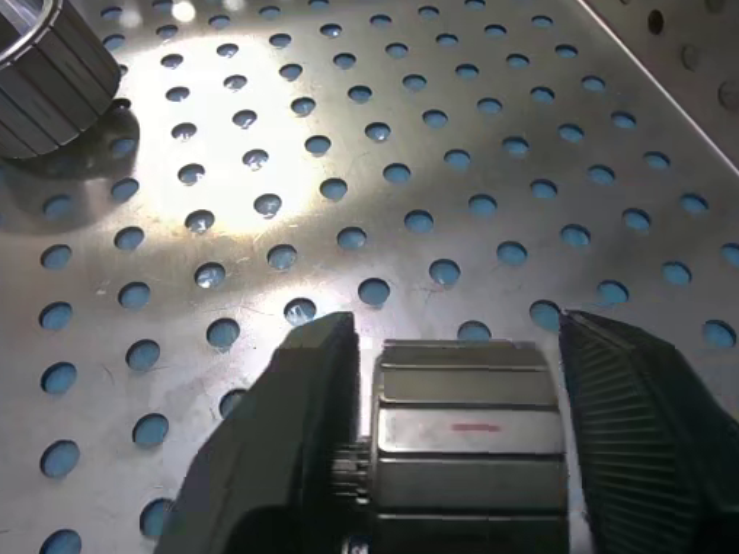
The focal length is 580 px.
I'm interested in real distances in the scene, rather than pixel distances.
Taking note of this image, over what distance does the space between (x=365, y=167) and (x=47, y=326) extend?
79mm

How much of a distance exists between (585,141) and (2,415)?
0.469ft

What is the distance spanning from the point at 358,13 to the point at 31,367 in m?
0.14

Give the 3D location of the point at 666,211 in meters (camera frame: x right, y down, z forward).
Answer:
(0.069, -0.015, 0.129)

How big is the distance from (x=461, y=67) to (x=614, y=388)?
0.11 meters

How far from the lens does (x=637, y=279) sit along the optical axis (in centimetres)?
12.1

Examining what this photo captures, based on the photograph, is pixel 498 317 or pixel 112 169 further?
pixel 112 169

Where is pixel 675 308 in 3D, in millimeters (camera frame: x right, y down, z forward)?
(65, 7, 117)

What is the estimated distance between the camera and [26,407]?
110 mm

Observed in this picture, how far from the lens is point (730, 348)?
0.11 m

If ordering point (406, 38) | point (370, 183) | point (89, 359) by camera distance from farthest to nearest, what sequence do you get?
point (406, 38), point (370, 183), point (89, 359)

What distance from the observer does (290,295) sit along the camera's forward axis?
0.403ft

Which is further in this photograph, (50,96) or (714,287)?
(50,96)

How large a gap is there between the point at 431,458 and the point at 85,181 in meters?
0.11

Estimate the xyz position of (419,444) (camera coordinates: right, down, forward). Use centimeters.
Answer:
(0.7, 2.3, 7.8)

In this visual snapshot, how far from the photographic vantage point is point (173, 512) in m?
0.06

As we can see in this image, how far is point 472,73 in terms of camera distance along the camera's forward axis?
16.3 cm

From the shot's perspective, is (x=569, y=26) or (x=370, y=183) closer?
(x=370, y=183)

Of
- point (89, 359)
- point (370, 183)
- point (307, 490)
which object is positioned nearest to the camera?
point (307, 490)

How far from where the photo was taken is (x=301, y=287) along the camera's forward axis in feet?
0.41

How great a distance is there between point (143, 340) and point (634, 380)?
0.09 m

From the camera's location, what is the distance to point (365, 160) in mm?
143

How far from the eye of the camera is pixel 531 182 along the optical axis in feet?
0.45
